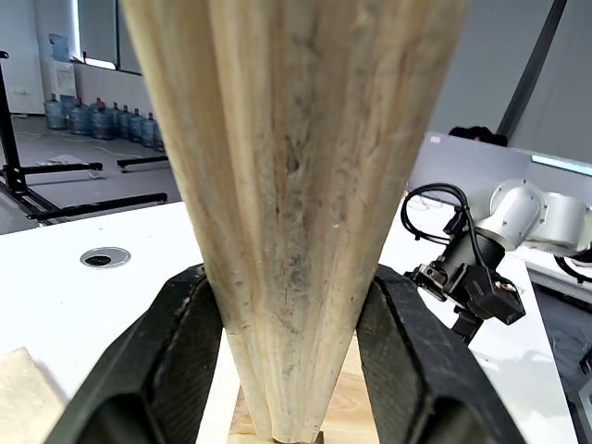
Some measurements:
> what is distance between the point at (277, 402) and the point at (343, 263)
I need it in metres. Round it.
0.07 m
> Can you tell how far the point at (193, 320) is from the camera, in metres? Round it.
0.07 m
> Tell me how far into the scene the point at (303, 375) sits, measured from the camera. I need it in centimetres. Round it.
9 cm
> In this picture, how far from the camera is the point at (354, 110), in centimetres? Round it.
4 cm
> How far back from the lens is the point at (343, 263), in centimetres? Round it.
6 cm
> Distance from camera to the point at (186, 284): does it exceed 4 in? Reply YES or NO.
NO
